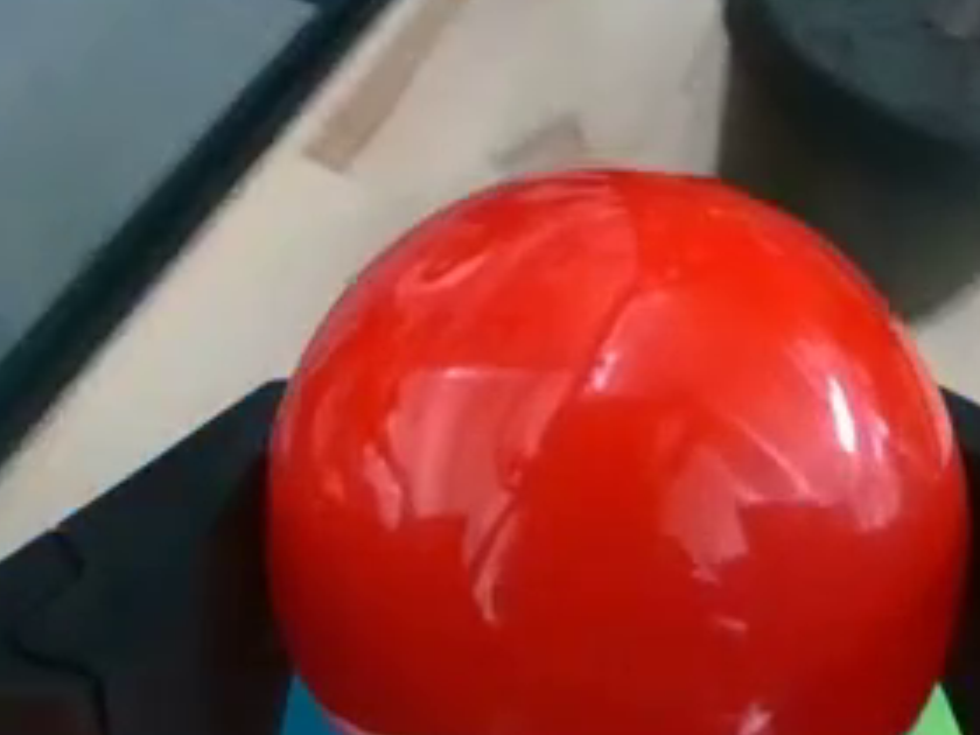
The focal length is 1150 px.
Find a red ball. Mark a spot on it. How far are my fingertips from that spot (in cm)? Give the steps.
Where the fingertips would meet: at (627, 434), depth: about 10.9 cm
Red ball: at (621, 502), depth: about 7.3 cm
Forward = object depth - fingertip depth = 7.3 - 10.9 = -3.6 cm
Right of the fingertips: about -0.4 cm
Down from the fingertips: about -0.2 cm
Total distance = sqrt(forward^2 + right^2 + down^2) = sqrt((-3.6)^2 + (-0.4)^2 + (-0.2)^2) = 3.6 cm
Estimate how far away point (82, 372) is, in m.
0.29
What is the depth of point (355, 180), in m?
0.34
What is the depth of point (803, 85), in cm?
25.3
